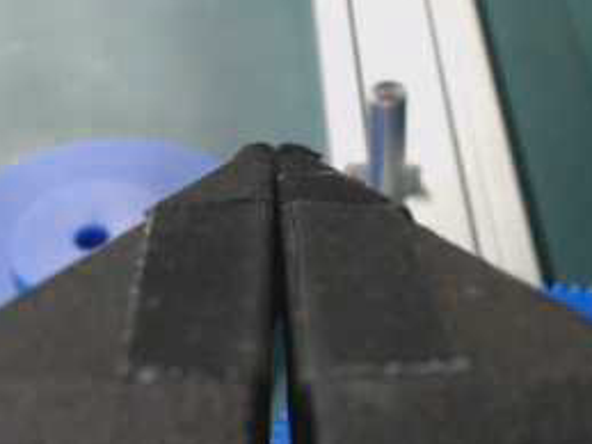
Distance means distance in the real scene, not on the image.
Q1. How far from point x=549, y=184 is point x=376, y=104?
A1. It's about 106 millimetres.

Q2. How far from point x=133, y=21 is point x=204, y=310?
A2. It's about 544 millimetres.

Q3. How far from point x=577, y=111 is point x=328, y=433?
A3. It's about 500 millimetres.

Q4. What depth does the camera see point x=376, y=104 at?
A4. 471 millimetres or so.

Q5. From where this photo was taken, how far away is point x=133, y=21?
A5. Depth: 640 millimetres.

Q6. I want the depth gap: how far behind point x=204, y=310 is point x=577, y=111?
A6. That's about 471 millimetres.

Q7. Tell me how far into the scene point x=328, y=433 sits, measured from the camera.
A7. It's about 95 millimetres away.

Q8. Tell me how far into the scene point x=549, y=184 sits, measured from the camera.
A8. Estimated at 549 millimetres.

